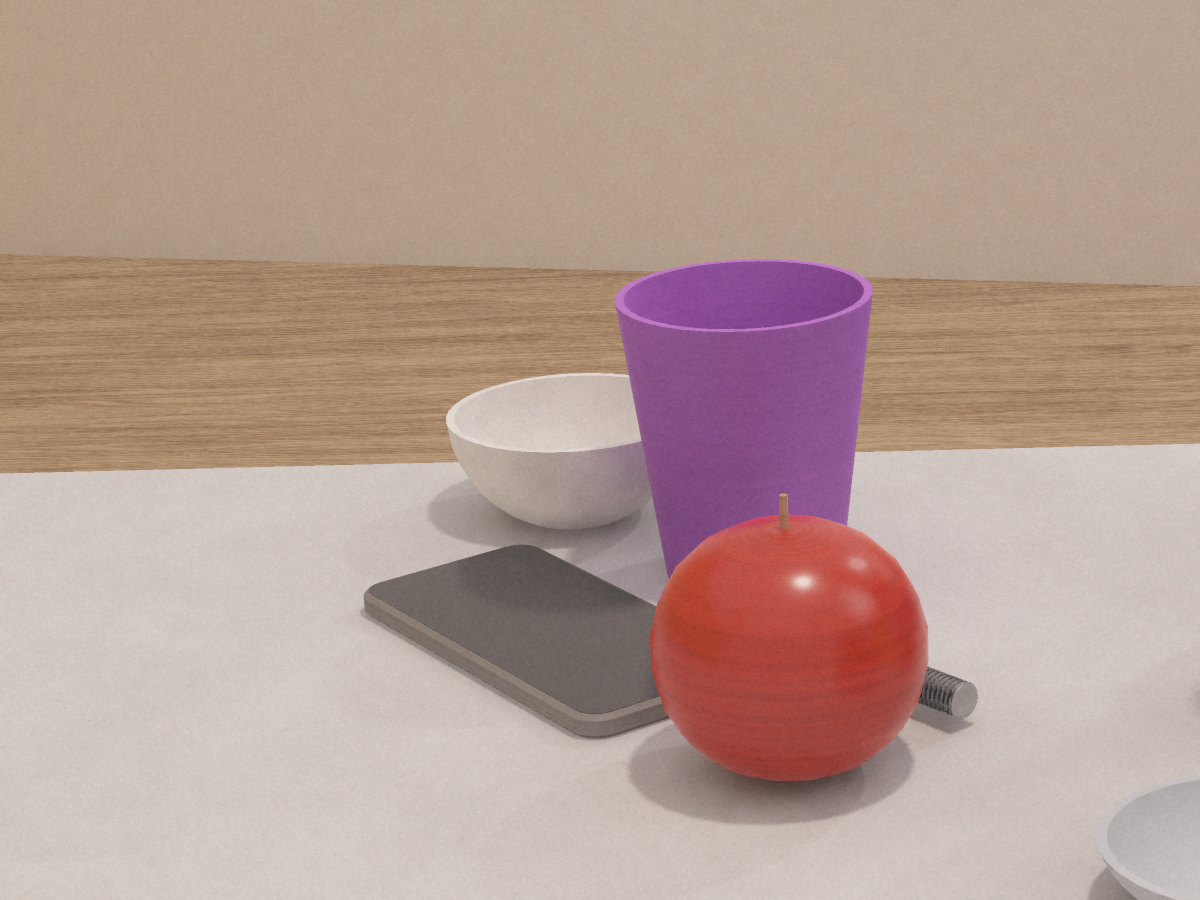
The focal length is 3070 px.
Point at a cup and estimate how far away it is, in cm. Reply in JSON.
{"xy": [745, 391], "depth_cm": 101.5}
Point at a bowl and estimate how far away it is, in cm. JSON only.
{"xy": [554, 424], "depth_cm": 117.5}
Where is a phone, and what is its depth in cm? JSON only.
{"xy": [534, 635], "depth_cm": 101.1}
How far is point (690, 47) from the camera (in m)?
3.785
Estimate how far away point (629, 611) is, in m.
1.026
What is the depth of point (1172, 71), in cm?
362.6
